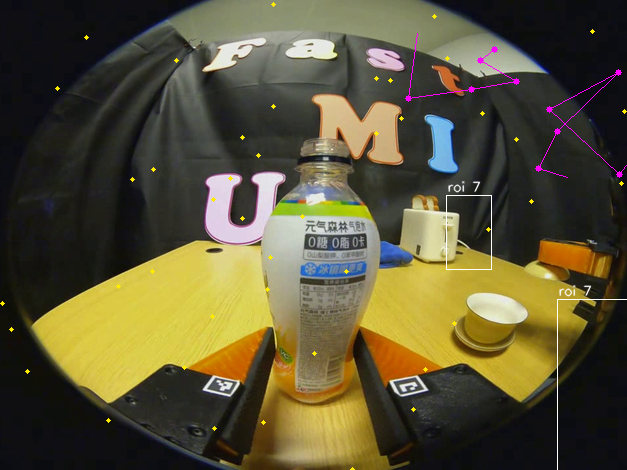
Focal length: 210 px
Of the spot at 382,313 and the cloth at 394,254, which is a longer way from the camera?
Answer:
The farther one is the cloth at 394,254.
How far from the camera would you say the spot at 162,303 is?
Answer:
About 24.0 cm.
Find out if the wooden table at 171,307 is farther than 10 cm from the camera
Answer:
yes
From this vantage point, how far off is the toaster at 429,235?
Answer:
I'd estimate 50.1 cm.
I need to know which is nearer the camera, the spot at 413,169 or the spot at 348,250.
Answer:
The spot at 348,250 sits closer.
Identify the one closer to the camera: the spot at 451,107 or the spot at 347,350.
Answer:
The nearer one is the spot at 347,350.
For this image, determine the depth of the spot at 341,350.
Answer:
It's roughly 10.5 cm from the lens.
